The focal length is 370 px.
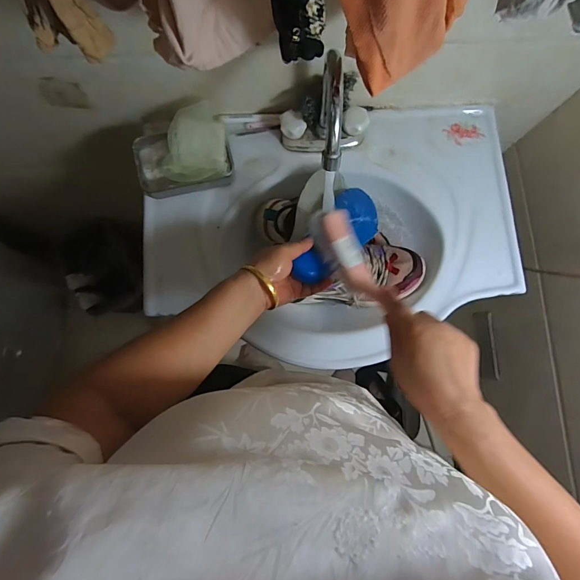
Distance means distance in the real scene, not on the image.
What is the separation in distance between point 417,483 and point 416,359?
0.452ft

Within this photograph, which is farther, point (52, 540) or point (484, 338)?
point (484, 338)

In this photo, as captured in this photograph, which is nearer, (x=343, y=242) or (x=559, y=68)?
(x=343, y=242)

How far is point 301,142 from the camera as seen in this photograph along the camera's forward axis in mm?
598

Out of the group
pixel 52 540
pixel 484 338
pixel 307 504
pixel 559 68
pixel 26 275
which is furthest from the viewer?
pixel 26 275

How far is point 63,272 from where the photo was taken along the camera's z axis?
3.621ft

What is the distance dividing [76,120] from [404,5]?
22.34 inches

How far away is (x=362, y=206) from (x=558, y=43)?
343 millimetres

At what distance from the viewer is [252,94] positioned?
0.57 meters

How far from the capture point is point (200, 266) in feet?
1.96

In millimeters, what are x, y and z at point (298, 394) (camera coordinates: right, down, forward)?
(7, 81, 293)

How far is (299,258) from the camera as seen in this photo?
0.47 m

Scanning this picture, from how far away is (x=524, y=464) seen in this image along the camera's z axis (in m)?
0.30

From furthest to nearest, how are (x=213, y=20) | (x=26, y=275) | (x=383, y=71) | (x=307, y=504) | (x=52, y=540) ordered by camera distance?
(x=26, y=275) → (x=383, y=71) → (x=213, y=20) → (x=307, y=504) → (x=52, y=540)

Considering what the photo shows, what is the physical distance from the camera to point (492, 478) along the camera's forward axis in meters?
0.29

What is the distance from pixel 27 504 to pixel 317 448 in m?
0.14

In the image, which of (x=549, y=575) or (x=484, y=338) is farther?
(x=484, y=338)

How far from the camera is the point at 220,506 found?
0.18m

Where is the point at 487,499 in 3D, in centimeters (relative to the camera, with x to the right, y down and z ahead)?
(11.8, 12.5, 22.2)

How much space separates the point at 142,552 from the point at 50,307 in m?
1.21

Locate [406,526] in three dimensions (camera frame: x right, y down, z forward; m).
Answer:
(0.060, 0.120, 0.192)

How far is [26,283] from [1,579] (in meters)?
1.12

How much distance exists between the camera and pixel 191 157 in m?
0.57
